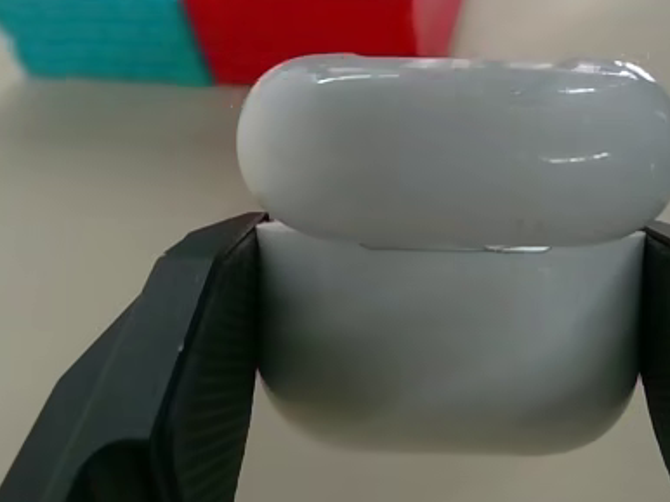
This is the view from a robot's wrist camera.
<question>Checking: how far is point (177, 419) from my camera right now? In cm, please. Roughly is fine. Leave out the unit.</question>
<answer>6</answer>
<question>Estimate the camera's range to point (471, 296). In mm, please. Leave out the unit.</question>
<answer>83</answer>
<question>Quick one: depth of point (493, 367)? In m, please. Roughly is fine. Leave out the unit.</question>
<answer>0.08</answer>
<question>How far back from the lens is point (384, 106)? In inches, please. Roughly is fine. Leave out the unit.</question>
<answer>3</answer>
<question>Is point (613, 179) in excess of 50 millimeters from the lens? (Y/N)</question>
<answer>Y</answer>
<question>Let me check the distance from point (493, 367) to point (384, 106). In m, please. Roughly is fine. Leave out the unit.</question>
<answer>0.03</answer>
